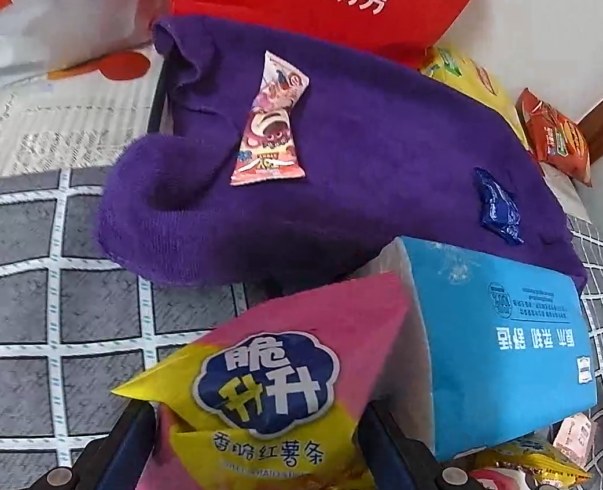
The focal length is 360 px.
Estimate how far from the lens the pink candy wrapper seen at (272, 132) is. Around 19.2 centimeters
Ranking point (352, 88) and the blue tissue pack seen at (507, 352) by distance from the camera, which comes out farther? Point (352, 88)
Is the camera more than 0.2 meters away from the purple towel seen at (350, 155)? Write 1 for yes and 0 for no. 1
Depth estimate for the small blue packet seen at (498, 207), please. Around 25.1 centimeters
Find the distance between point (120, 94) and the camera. Around 21.0 centimeters
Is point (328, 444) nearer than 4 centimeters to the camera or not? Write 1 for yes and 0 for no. 0
